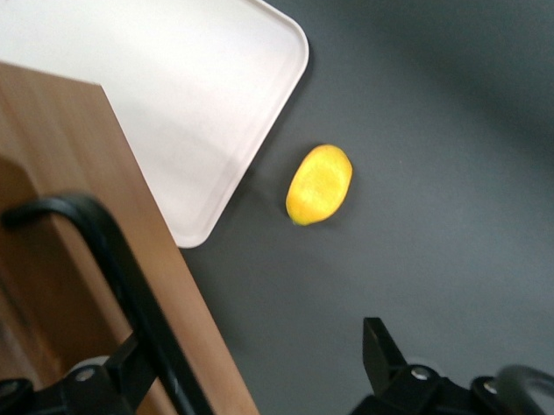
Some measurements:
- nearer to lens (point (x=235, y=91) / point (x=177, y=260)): point (x=177, y=260)
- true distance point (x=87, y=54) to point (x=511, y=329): 561mm
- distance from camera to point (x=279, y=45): 336mm
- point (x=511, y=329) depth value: 378mm
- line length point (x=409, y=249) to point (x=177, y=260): 266mm
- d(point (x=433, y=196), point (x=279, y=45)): 223mm
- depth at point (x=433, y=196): 354mm
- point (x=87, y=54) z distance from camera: 362mm
